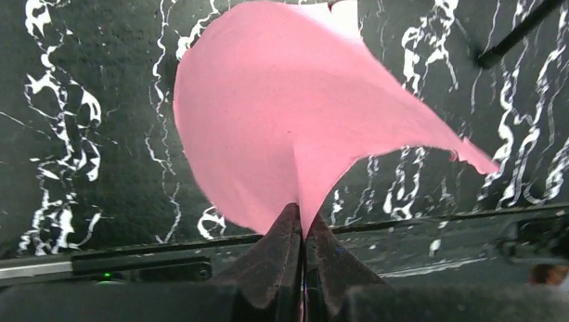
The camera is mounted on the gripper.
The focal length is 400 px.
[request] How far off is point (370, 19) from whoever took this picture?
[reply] 37.5 centimeters
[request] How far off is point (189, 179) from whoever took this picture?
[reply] 38.5 centimeters
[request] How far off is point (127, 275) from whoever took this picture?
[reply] 39.4 centimeters
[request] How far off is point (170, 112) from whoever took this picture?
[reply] 35.7 centimeters
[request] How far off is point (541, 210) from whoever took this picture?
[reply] 53.3 centimeters
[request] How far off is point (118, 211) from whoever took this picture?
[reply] 37.6 centimeters
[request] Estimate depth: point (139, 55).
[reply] 33.5 centimeters
